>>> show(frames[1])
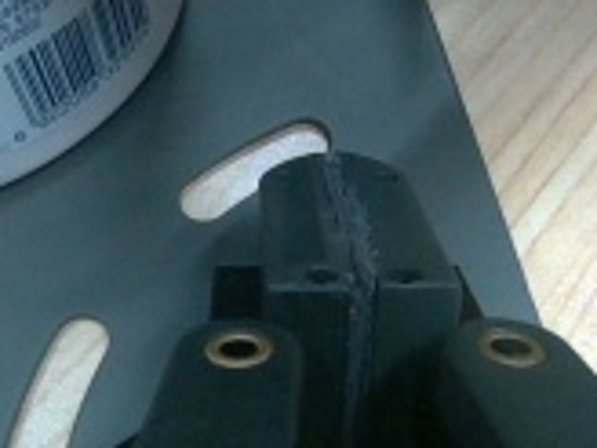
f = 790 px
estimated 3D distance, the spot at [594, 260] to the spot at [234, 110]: 6 cm
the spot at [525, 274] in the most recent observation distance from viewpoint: 11 cm
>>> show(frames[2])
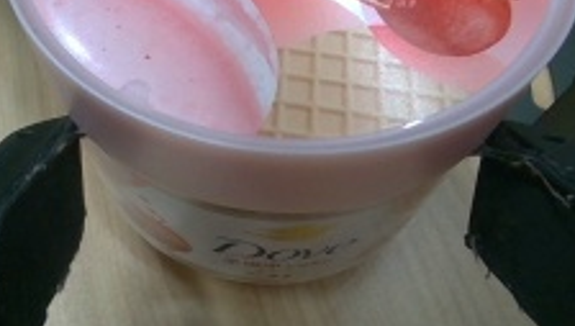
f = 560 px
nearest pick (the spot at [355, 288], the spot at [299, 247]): the spot at [299, 247]
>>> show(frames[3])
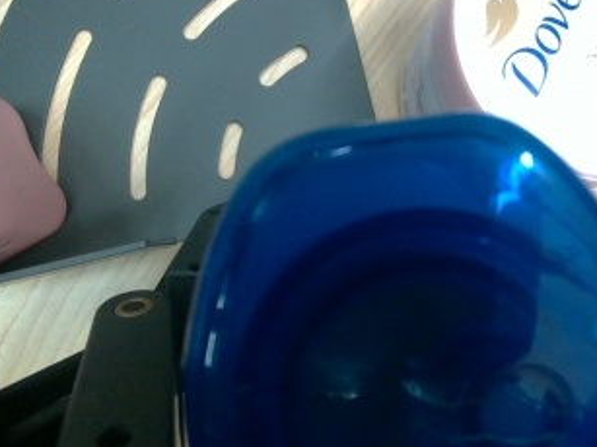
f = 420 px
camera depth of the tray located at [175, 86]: 19 cm
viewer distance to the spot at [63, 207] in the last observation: 18 cm
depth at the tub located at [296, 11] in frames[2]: 7 cm
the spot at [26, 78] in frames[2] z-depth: 16 cm
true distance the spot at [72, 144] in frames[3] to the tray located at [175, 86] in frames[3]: 5 cm
